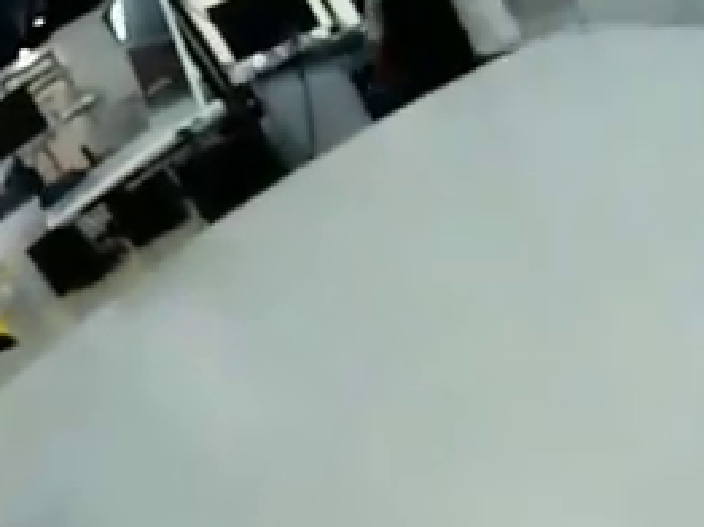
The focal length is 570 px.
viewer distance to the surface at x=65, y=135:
164.9 inches.
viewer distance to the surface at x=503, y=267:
13.3 inches.
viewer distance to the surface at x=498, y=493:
7.8 inches.
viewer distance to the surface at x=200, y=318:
17.2 inches.
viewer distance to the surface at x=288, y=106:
86.0 inches.
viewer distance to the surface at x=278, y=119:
87.1 inches.
